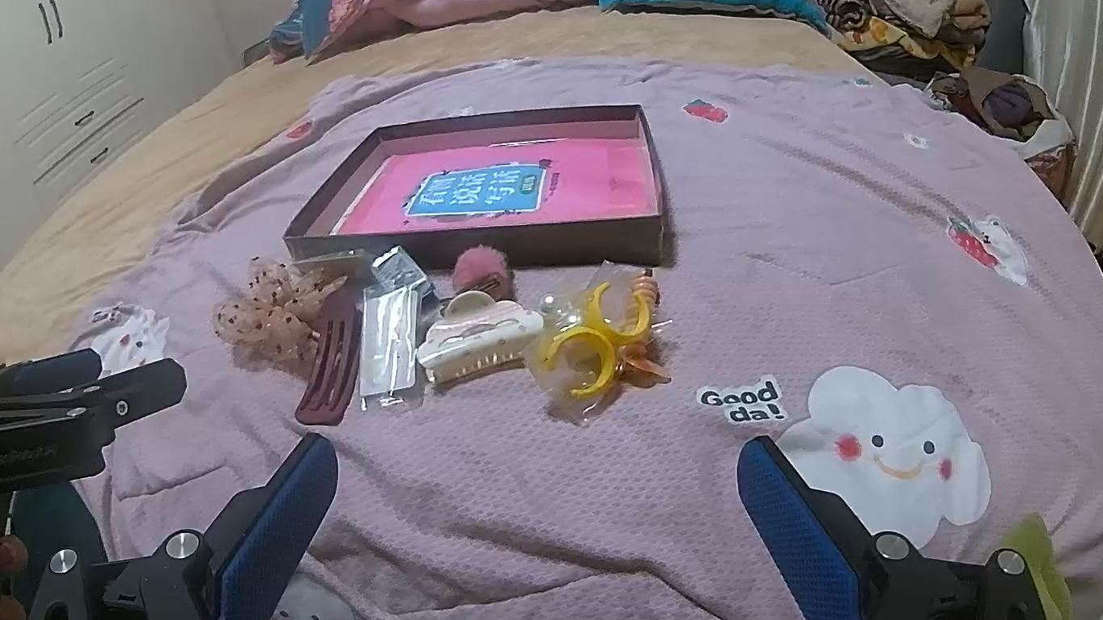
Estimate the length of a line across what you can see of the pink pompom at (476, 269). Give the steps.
Actual span ≈ 3.8 cm
Endpoints: (454, 266), (511, 276)
Span in the image = √((511 - 454)² + (276 - 266)²) = 58 px
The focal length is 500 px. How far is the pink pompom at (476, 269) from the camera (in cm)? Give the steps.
Distance = focal length × actual span / span in the image = 500 × 3.8 / 58 = 32.8 cm
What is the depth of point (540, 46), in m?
0.893
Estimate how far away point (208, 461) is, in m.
0.259
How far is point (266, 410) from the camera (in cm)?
28.1
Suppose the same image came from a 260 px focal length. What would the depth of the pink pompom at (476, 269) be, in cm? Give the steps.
Distance = focal length × actual span / span in the image = 260 × 3.8 / 58 = 17.0 cm
